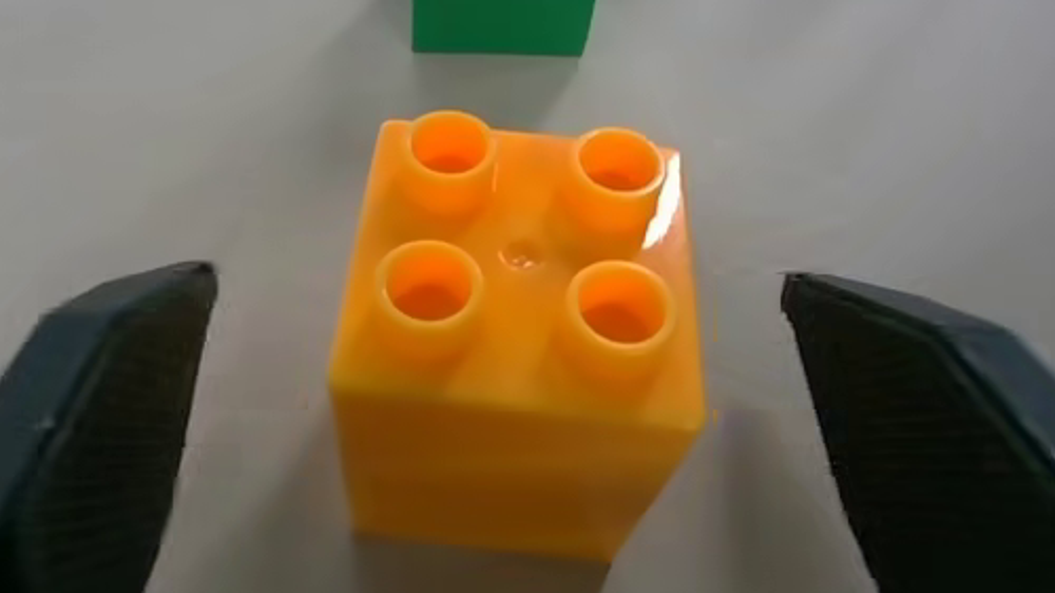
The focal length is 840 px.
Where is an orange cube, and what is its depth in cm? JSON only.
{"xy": [520, 389], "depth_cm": 7.2}
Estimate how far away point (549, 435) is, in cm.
7.4
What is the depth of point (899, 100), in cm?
14.2
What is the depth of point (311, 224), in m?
0.125
